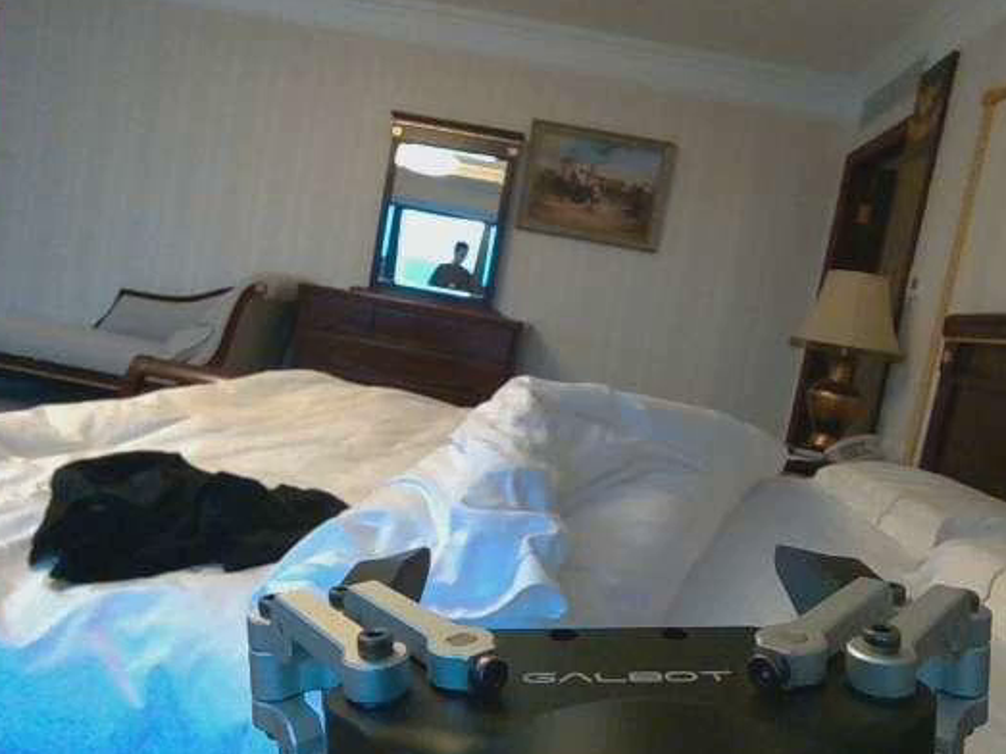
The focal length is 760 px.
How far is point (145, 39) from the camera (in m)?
4.239
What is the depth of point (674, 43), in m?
4.047
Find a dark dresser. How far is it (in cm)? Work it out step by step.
Location: (374, 339)
Opposite edges: (296, 327), (512, 363)
Size in pixels = √((512 - 296)² + (363 - 327)²) = 219 px
Real size ≈ 112.1 cm
Depth = focal length · real size / size in pixels = 760 · 112.1 / 219 = 389.0 cm
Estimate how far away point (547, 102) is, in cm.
420.2
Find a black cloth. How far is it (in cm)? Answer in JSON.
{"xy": [129, 514], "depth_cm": 82.0}
